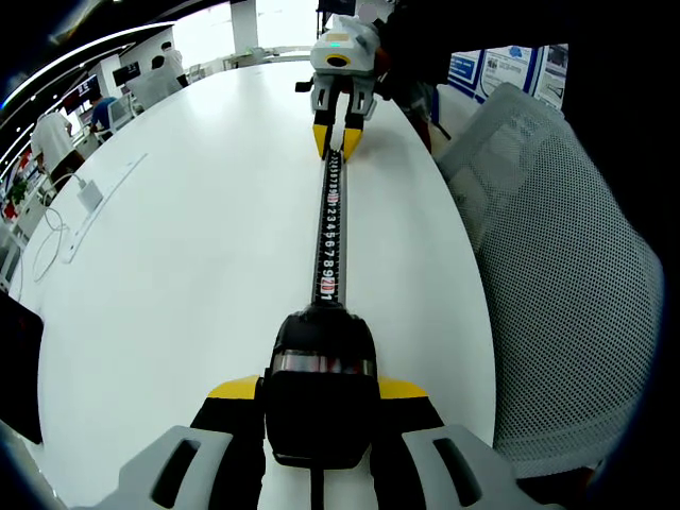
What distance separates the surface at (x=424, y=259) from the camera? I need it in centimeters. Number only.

20.5

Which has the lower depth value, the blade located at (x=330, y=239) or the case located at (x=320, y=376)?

case

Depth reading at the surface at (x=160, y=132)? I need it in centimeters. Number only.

40.2

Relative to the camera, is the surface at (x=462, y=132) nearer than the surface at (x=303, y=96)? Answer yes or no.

Yes

